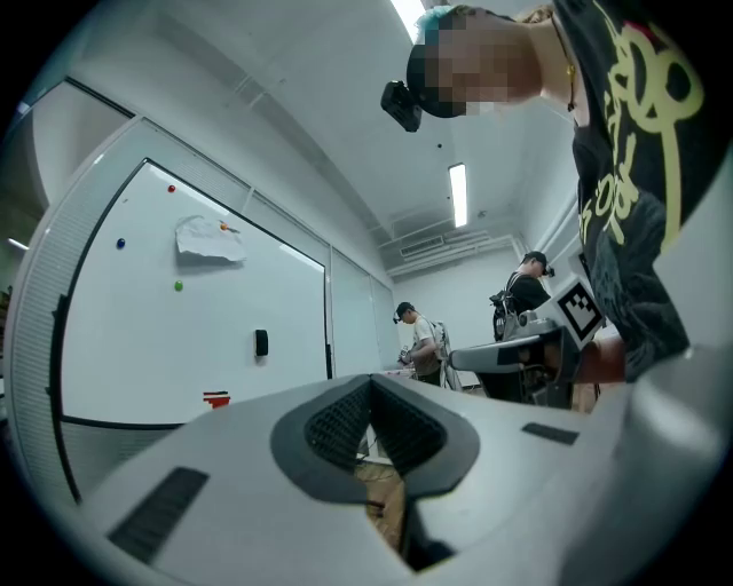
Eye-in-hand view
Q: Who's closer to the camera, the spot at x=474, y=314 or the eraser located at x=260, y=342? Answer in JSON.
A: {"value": "eraser located at x=260, y=342"}
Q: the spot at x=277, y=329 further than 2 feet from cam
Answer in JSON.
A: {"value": true}
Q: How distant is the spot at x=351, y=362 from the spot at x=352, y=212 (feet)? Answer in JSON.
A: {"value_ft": 8.8}
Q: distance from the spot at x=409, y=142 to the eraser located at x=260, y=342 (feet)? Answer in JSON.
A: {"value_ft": 9.5}
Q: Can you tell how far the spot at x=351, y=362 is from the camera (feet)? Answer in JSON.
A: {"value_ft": 6.3}
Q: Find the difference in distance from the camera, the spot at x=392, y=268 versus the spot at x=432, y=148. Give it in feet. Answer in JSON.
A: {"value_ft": 6.9}
